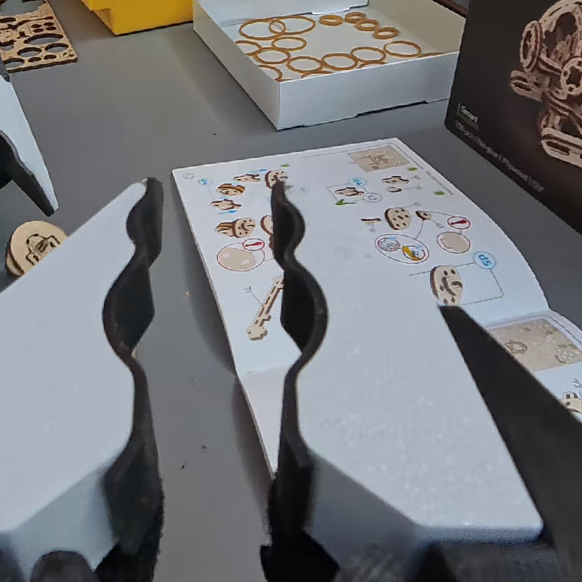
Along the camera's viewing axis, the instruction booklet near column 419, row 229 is 299mm out.
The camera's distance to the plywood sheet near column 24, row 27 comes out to 479mm.
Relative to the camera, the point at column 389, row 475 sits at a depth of 73mm.
